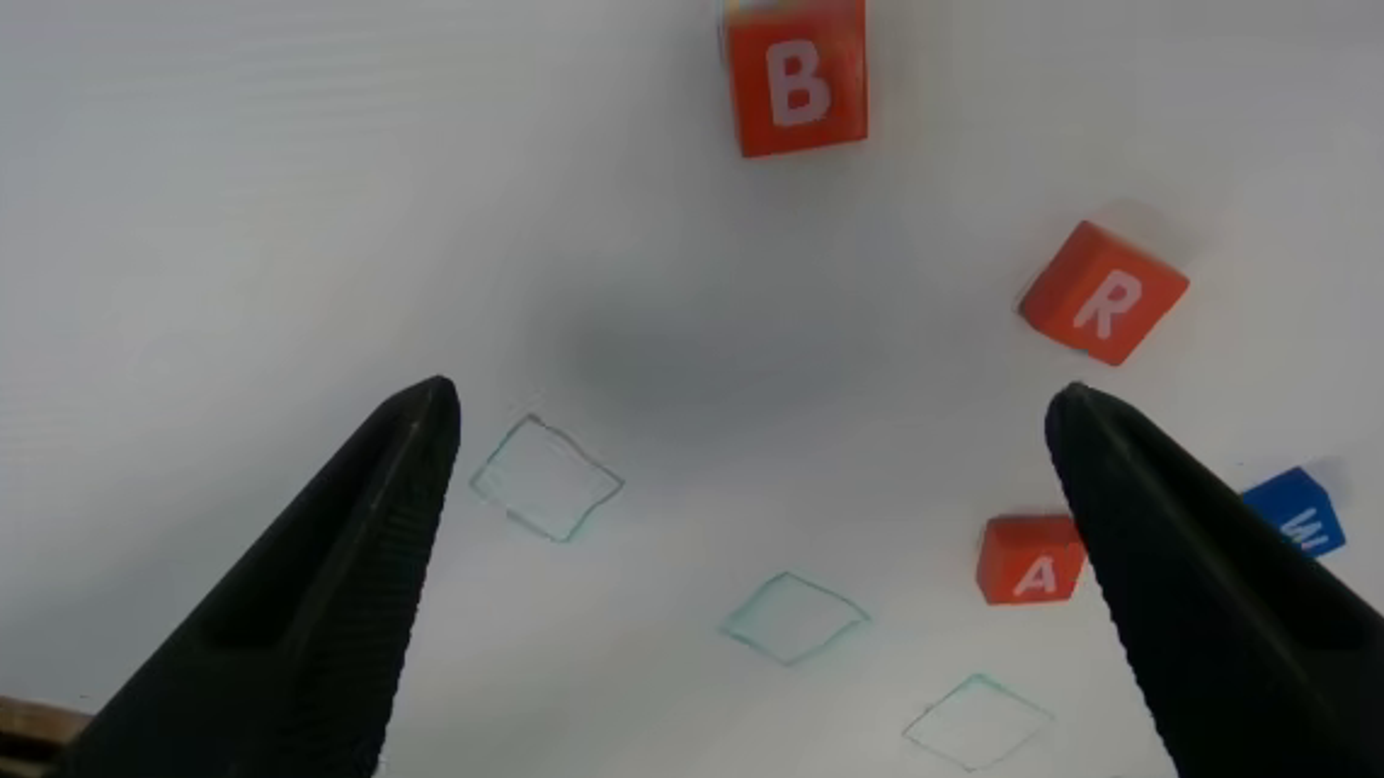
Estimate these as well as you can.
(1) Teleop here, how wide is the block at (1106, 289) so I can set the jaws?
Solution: About 32 mm across.
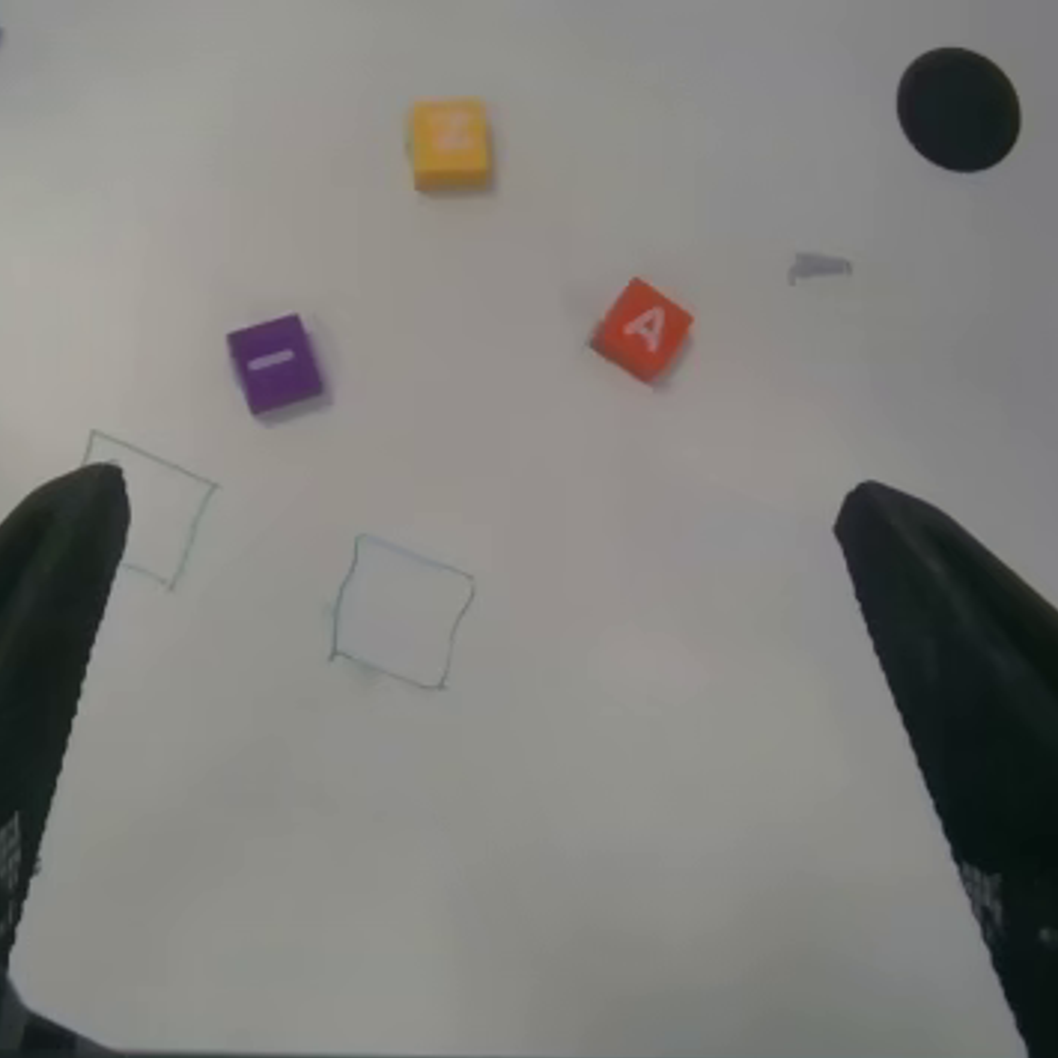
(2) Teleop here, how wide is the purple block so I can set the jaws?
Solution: About 30 mm across.
